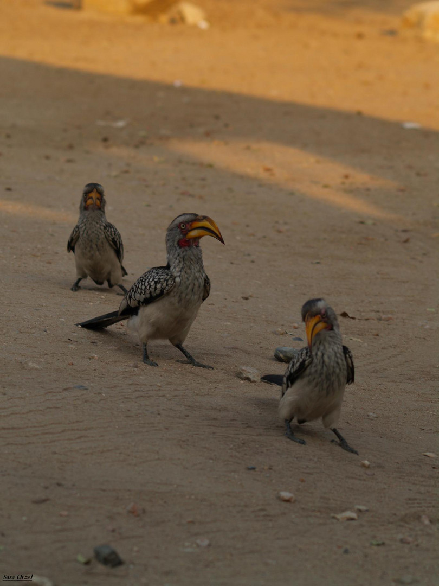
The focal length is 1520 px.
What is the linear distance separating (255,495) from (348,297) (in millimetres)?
8920

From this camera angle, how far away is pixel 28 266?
1666 cm

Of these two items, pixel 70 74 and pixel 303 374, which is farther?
pixel 70 74

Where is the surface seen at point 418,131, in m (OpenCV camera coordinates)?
(4.24, -3.44, 32.41)

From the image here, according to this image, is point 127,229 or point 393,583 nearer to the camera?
point 393,583

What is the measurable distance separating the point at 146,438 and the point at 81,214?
7046 mm

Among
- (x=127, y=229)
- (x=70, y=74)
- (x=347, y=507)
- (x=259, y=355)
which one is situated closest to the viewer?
(x=347, y=507)

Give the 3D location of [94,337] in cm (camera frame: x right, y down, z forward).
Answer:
(-105, 37, 1271)

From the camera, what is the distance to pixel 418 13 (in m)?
49.8

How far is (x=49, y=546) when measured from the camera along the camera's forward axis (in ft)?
24.4

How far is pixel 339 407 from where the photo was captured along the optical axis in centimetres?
1027

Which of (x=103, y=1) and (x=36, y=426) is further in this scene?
(x=103, y=1)

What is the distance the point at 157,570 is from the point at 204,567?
26 cm

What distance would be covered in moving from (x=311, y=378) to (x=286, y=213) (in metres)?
13.9

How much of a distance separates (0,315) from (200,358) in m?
1.73

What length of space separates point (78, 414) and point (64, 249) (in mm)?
9235

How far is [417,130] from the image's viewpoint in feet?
107

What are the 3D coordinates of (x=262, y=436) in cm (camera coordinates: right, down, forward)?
(29, 96, 1023)

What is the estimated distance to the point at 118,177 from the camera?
25.7 metres

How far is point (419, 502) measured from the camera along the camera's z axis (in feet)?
30.6

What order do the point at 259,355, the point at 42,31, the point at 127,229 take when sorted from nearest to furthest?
the point at 259,355 → the point at 127,229 → the point at 42,31

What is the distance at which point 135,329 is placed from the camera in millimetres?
12469

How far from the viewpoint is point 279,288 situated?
17687 mm
